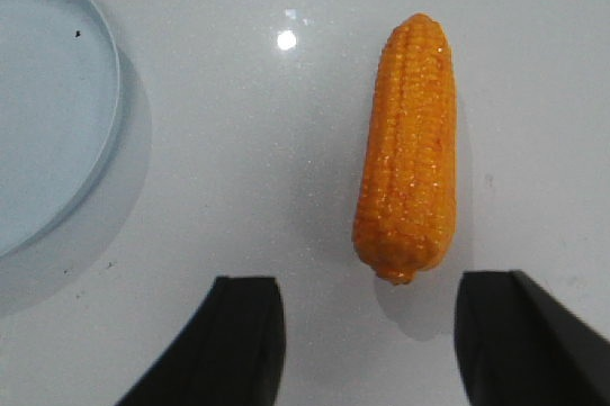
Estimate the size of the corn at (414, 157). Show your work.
Physical size ≈ 13.2 cm
Endpoints: (395, 283), (435, 22)
Size in pixels = √((435 − 395)² + (283 − 22)²) = 264 px
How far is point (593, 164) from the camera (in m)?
0.28
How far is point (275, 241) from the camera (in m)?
0.29
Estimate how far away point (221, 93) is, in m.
0.31
